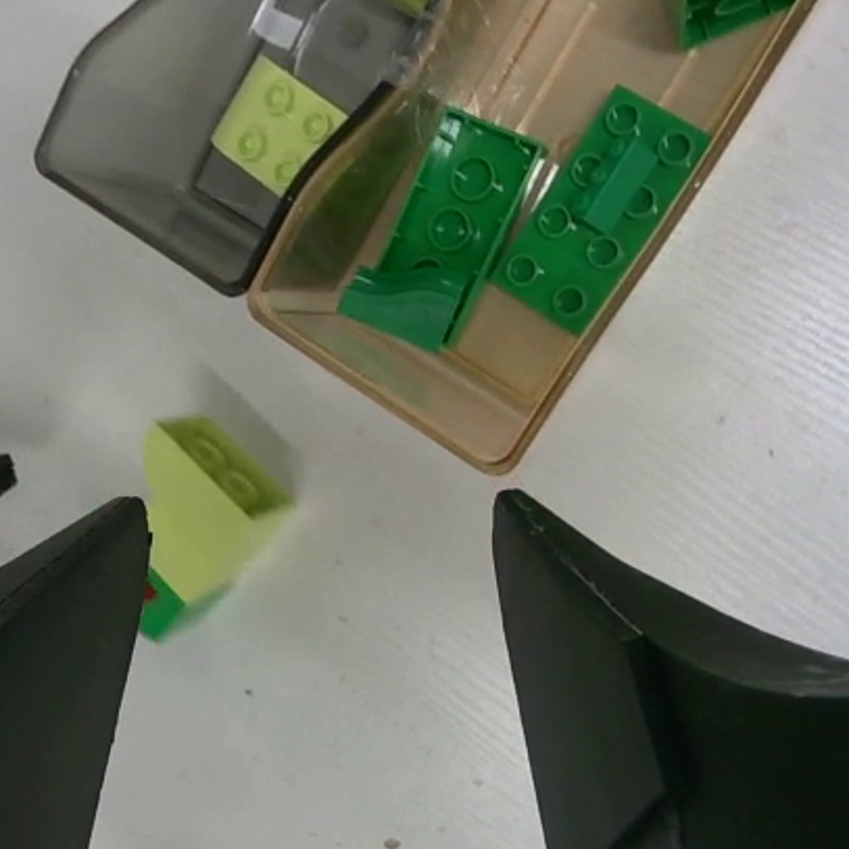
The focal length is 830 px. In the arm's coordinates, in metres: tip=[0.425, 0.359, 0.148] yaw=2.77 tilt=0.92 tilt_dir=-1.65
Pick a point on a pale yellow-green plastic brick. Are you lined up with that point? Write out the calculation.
Pale yellow-green plastic brick: at (276, 122)
Spot straight below the gripper: (470, 460)
Offset right in the image ≈ -0.052 m
Offset up in the image ≈ 0.105 m
Image right, in the arm's axes = (cos(yaw), sin(yaw)) = (cos(2.77), sin(2.77)) = (-0.932, 0.363)
Image up, in the arm's axes = (-sin(yaw), cos(yaw)) = (-0.363, -0.932)
Move = offset right × image right + offset up × image up = -0.052 × (-0.932, 0.363) + 0.105 × (-0.363, -0.932) = (0.010, -0.117) m
Target = tip + move = (0.425, 0.359) + (0.010, -0.117) = (0.435, 0.242) m
Distance to move = √(0.010² + (-0.117)²) = 0.117 m
Lined up (within 0.02 m)? 0.117 ≥ 0.02, so no
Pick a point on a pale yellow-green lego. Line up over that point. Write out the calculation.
Pale yellow-green lego: at (215, 507)
Spot straight below the gripper: (470, 460)
Offset right in the image ≈ -0.074 m
Offset up in the image ≈ -0.014 m
Image right, in the arm's axes = (cos(yaw), sin(yaw)) = (cos(2.77), sin(2.77)) = (-0.932, 0.363)
Image up, in the arm's axes = (-sin(yaw), cos(yaw)) = (-0.363, -0.932)
Move = offset right × image right + offset up × image up = -0.074 × (-0.932, 0.363) + (-0.014) × (-0.363, -0.932) = (0.074, -0.014) m
Target = tip + move = (0.425, 0.359) + (0.074, -0.014) = (0.499, 0.345) m
Distance to move = √(0.074² + (-0.014)²) = 0.075 m
Lined up before the move (within 0.02 m)? 0.075 ≥ 0.02, so no
